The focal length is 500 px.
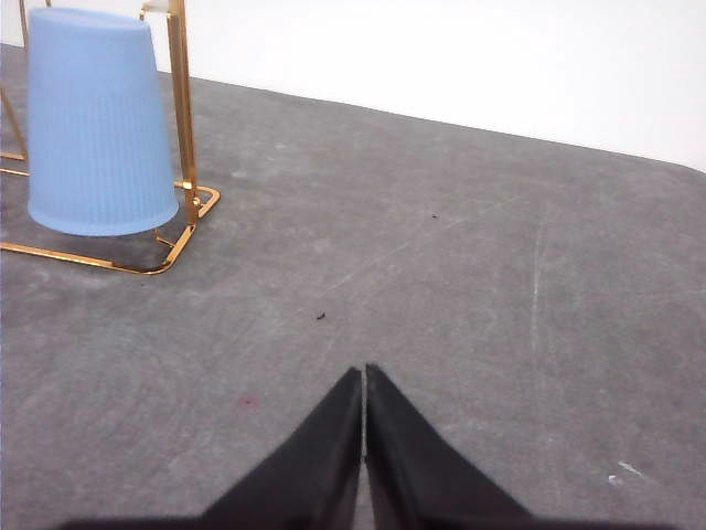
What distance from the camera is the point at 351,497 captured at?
0.309ft

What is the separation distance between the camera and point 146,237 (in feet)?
1.17

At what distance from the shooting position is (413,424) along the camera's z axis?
92 millimetres

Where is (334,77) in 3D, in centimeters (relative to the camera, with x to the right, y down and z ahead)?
(-3.7, -24.8, 66.8)

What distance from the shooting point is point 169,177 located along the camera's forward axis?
30.6 centimetres

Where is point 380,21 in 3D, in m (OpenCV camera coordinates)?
(0.022, -0.301, 0.624)

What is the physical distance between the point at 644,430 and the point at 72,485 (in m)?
0.28

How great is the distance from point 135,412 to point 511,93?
1.910ft

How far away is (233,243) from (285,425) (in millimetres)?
167

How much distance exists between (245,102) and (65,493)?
529 millimetres

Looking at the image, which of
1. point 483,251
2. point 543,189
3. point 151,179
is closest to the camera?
point 151,179

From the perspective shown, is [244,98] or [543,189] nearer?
[543,189]

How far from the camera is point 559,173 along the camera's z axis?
1.912 feet

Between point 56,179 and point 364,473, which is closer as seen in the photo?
point 364,473

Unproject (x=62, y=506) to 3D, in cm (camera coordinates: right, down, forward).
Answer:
(-11.9, 9.6, 19.7)

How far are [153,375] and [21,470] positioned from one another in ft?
0.22

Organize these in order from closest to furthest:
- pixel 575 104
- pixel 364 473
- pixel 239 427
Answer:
pixel 364 473, pixel 239 427, pixel 575 104

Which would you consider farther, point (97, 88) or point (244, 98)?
point (244, 98)

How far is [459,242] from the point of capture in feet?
1.37

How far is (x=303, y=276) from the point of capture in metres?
0.35

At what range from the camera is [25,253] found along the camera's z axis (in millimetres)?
324

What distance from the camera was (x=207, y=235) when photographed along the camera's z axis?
0.37m

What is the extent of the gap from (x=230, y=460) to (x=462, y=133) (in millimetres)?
544
